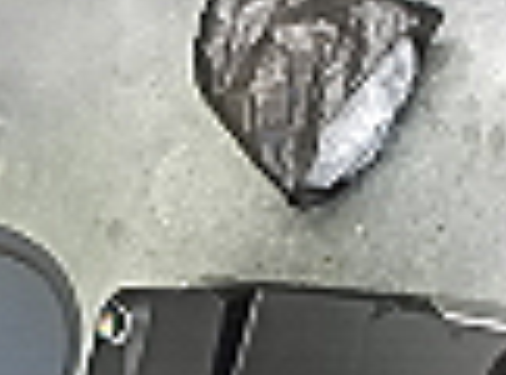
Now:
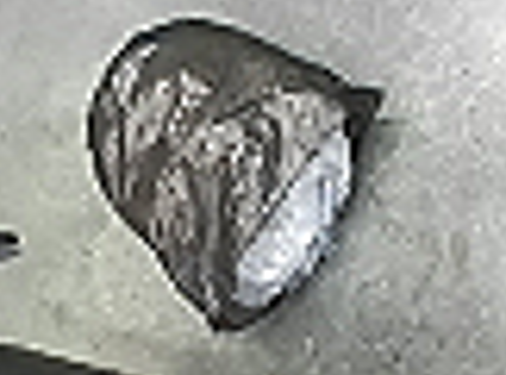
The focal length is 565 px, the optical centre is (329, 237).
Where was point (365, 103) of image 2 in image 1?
[429, 19]
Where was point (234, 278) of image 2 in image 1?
[316, 147]
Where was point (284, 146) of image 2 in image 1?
[368, 41]
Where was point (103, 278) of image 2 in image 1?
[163, 194]
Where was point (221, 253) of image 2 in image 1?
[307, 127]
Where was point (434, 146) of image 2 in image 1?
[480, 61]
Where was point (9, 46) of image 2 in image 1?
[83, 3]
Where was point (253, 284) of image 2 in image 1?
[326, 163]
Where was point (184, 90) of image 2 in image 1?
out of view
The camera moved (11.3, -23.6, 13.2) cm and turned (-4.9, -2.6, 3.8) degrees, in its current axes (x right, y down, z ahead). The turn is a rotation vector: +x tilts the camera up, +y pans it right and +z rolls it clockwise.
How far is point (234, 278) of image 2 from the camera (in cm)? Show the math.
Same point in image 1: (316, 147)
Lens distortion: small
Without the rotation = (316, 147) rotated by (4.9, 2.6, -3.8) degrees = (334, 97)
Parallax in y = 97 - 278 = -181 px
Pixels from centre = 97 - 237 = -140 px
Depth = (focal length · move down - pixels from centre · move ahead) / parallax = (565 · (-23.6) - (-140) · 13.2) / (-181) = (-13334 - (-1848)) / (-181) = -11486 / (-181) = 63.5 cm
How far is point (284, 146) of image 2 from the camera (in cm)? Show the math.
Same point in image 1: (368, 41)
Lens distortion: small
Without the rotation = (368, 41) rotated by (4.9, 2.6, -3.8) degrees = (380, -19)
Parallax in y = -19 - 146 = -165 px
Pixels from centre = -19 - 237 = -256 px
Depth = (focal length · move down - pixels from centre · move ahead) / parallax = (565 · (-23.6) - (-256) · 13.2) / (-165) = (-13334 - (-3379.2)) / (-165) = -9954.8 / (-165) = 60.3 cm
